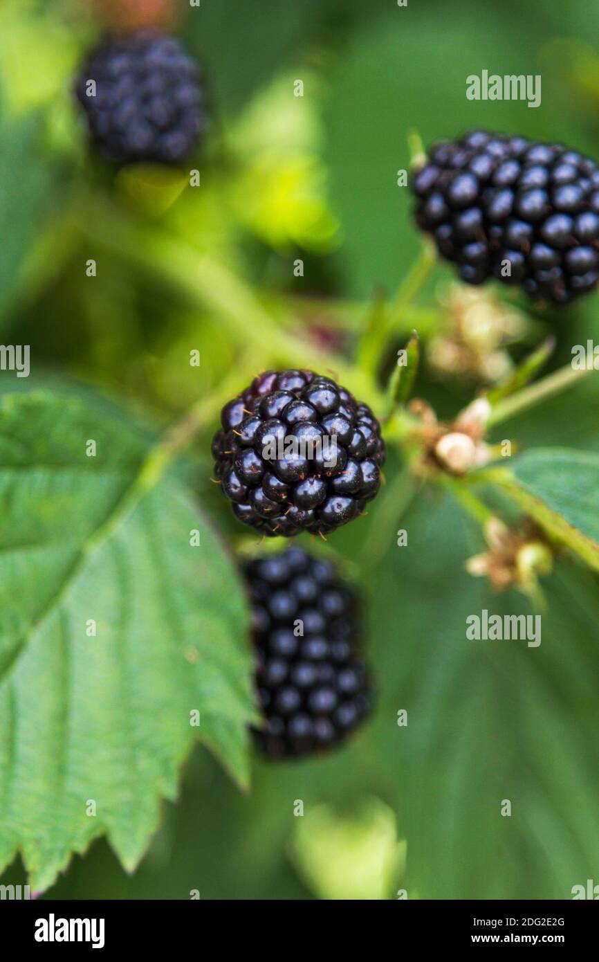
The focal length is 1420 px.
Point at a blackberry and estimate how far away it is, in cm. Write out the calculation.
Pixel: (307, 661)
Opposite edges: (293, 547), (315, 751)
Size in pixels = √((315 − 293)² + (751 − 547)²) = 205 px
Physical size ≈ 2.6 cm
Depth = focal length × physical size / size in pixels = 1420 × 2.6 / 205 = 18.0 cm
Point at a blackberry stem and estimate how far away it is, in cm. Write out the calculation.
Pixel: (394, 312)
Opposite edges: (364, 367), (433, 246)
Size in pixels = √((433 − 364)² + (367 − 246)²) = 139 px
Physical size ≈ 1.7 cm
Depth = focal length × physical size / size in pixels = 1420 × 1.7 / 139 = 17.4 cm
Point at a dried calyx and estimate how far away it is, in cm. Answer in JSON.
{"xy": [512, 556], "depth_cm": 15.8}
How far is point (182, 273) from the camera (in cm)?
21.5
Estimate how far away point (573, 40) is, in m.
0.23
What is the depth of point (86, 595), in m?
0.17
